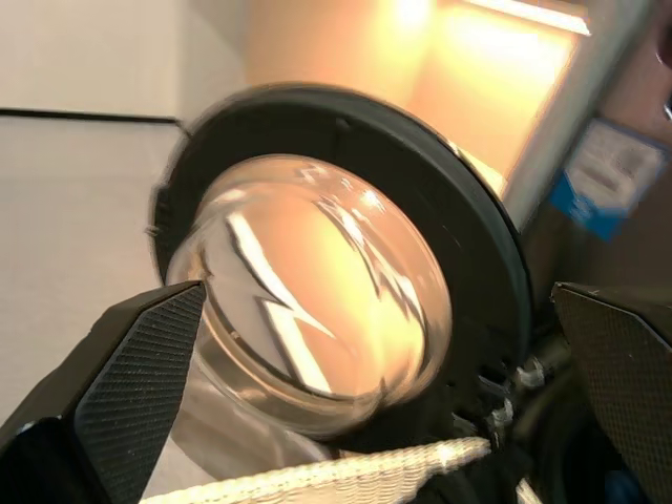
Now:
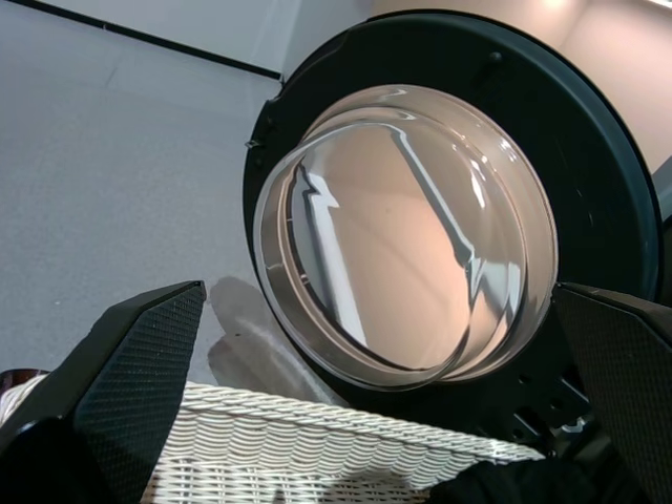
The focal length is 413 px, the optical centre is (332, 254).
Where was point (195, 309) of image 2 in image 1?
on the gripper
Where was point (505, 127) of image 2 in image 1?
[368, 179]
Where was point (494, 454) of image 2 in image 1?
[444, 462]
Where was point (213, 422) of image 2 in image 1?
out of view
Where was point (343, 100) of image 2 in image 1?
[223, 176]
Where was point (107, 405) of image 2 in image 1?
on the gripper
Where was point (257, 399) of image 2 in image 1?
[209, 492]
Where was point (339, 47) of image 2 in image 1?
[205, 130]
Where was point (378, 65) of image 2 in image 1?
[244, 142]
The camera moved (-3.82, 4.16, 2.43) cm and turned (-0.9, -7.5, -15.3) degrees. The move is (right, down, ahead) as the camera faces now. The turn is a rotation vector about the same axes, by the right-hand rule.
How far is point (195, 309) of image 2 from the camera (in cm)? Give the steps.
In image 1: it moves with the camera, so can't triangulate
Estimated depth ≈ 10.6 cm
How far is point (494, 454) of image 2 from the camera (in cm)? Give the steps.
In image 1: (444, 462)
Lens distortion: small
Corrected for the turn = (444, 462) rotated by (0.9, 7.5, 15.3) degrees = (442, 491)
Parallax in x = 442 − 494 = -52 px
Pixels from centre = 442 − 332 = 110 px
Depth = (focal length × move right − pixels from centre × move ahead) ÷ parallax = (413 × (-3.82) − 110 × 2.43) ÷ (-52) = (-1577.66 − 267.3) ÷ (-52) = -1844.96 ÷ (-52) = 35.5 cm
